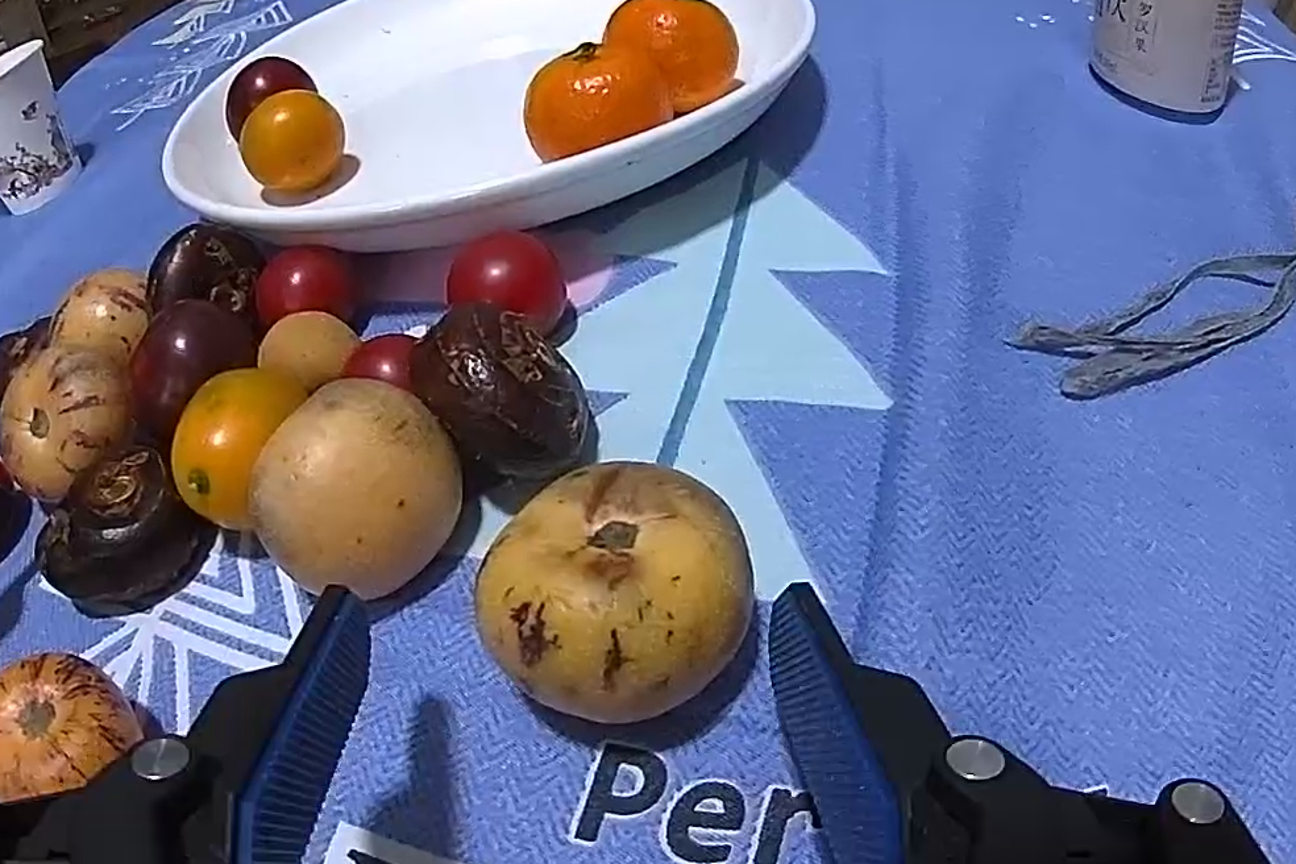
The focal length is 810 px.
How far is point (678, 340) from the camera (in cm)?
20.2
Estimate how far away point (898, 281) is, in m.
0.202
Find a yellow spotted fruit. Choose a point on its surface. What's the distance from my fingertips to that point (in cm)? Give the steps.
Where the fingertips would meet: at (580, 617), depth ≈ 12.9 cm
Yellow spotted fruit: at (615, 606), depth ≈ 11.3 cm
Ahead = object depth − fingertip depth = 11.3 − 12.9 = -1.6 cm
Right of the fingertips ≈ 0.5 cm
Down from the fingertips ≈ -0.6 cm
Distance = √(ahead² + right² + down²) = √((-1.6)² + 0.5² + (-0.6)²) = 1.8 cm
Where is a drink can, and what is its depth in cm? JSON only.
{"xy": [1168, 13], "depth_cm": 21.7}
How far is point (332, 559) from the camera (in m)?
0.146
